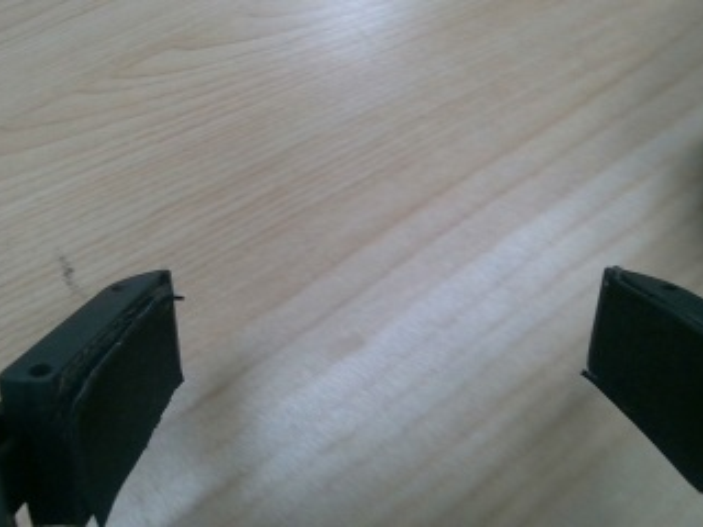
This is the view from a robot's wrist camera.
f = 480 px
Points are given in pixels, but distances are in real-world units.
**Question:** distance from point (339,288) to point (541,146)? Tell me briefly.
**Answer:** Roughly 0.078 metres in a straight line.

**Question:** distance from point (530,146) to point (258,473)? Tell me briefly.
**Answer:** Roughly 0.120 metres in a straight line.

**Question:** distance from point (73,328) to point (251,468)? Tell me briefly.
**Answer:** Roughly 0.057 metres in a straight line.

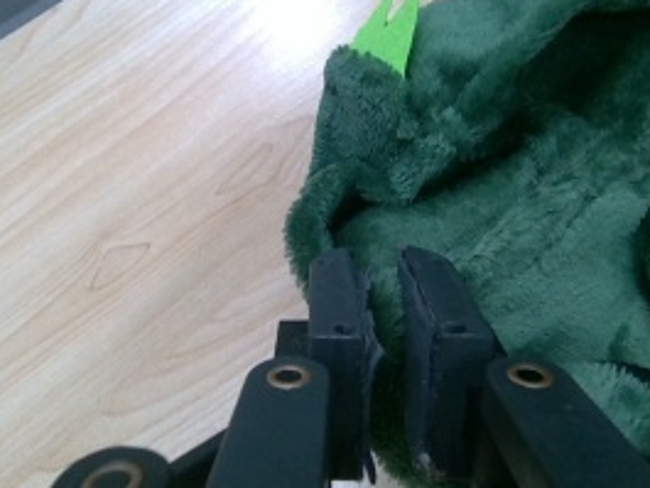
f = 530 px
**Question:** distance from point (133,167) to point (199,383)? Tell me briefly.
**Answer:** Roughly 0.116 metres in a straight line.

**Question:** distance from point (403,359) to point (435,408)? Tell me briefly.
**Answer:** Roughly 0.014 metres in a straight line.

**Question:** distance from point (8,452) to point (172,11)? Tell me briefly.
**Answer:** Roughly 0.248 metres in a straight line.

